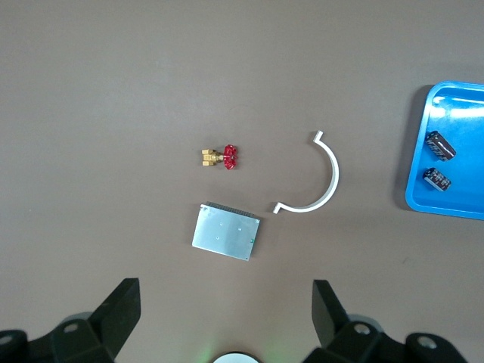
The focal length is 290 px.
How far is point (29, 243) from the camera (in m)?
0.704
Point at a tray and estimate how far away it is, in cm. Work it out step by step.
Position in the image: (454, 103)
Edge pixels: (444, 82), (444, 214)
Size in pixels = 214 - 82 = 132 px
True size ~ 26.6 cm
Depth = focal length * true size / size in pixels = 290 * 26.6 / 132 = 58.4 cm
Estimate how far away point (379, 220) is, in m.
0.646
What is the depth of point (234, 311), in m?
0.703
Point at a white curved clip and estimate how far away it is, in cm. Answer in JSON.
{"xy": [298, 209], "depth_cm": 63.1}
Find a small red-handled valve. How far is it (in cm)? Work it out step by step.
Position in the image: (212, 156)
Edge pixels: (203, 159), (238, 156)
Size in pixels = sqrt((238 - 203)**2 + (159 - 156)**2) = 35 px
True size ~ 7.4 cm
Depth = focal length * true size / size in pixels = 290 * 7.4 / 35 = 61.3 cm
